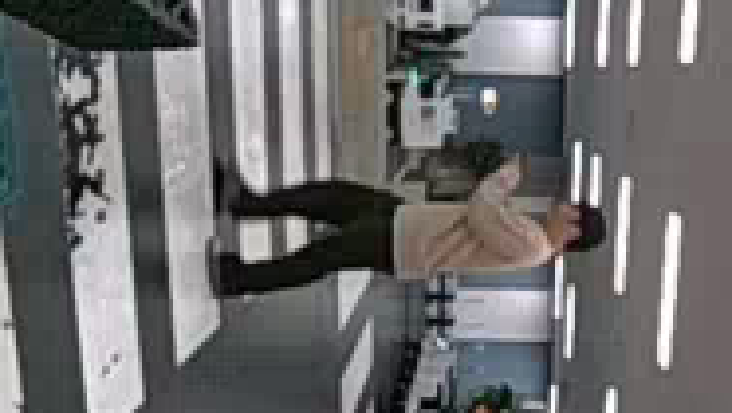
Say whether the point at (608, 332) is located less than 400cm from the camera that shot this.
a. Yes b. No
b
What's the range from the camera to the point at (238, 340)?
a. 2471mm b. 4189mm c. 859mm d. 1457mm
b
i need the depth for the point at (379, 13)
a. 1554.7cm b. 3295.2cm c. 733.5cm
c
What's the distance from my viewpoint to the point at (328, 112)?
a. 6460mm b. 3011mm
a
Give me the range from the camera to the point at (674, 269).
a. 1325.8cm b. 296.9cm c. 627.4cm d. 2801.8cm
c
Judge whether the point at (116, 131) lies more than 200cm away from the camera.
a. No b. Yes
b
